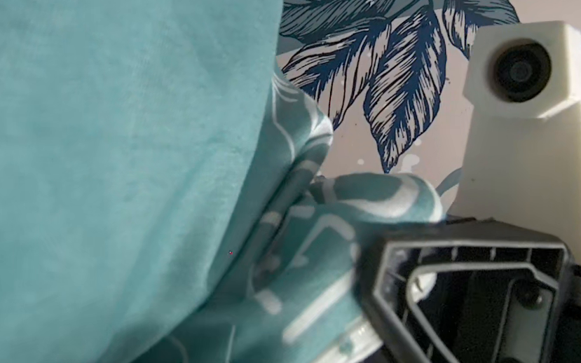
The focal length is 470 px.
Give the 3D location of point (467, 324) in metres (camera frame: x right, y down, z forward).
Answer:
(0.054, 0.041, 0.159)

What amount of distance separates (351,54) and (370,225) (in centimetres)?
45.2

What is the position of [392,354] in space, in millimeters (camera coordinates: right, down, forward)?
(26, 43, 134)

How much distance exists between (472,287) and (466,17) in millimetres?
437

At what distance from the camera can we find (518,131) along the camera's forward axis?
182 millimetres

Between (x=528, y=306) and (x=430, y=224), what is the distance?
45 millimetres

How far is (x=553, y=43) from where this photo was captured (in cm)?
17.0

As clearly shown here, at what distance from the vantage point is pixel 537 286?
159 mm

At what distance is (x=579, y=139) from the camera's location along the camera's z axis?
176 mm

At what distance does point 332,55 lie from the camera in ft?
1.809

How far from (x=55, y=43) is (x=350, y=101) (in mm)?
530

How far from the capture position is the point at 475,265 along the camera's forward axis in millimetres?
142

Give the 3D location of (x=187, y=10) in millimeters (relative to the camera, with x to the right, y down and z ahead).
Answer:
(-17, -26, 72)

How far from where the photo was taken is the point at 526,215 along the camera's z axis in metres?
0.189

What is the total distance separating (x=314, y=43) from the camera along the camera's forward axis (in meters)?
0.551

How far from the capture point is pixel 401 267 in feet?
0.409

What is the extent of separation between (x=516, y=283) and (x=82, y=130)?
14.6cm
